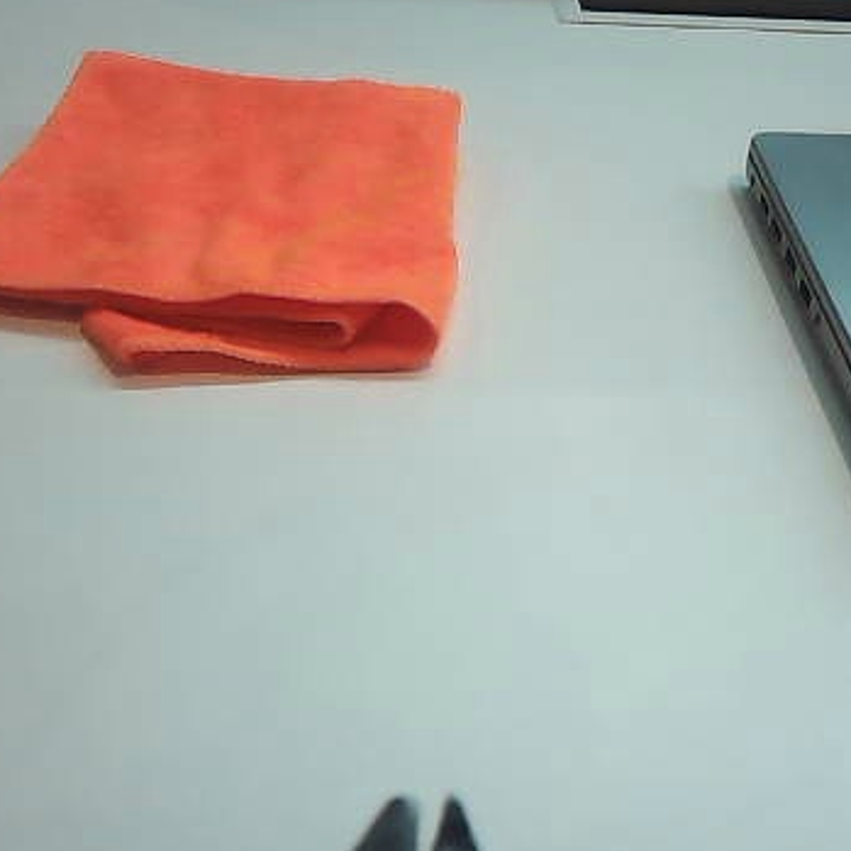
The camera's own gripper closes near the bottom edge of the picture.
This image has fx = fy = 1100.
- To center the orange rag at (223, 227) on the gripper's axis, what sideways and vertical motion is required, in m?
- It's 0.099m left and 0.052m down.
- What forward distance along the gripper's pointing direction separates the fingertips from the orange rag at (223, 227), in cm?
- About 29.2cm, forward only.
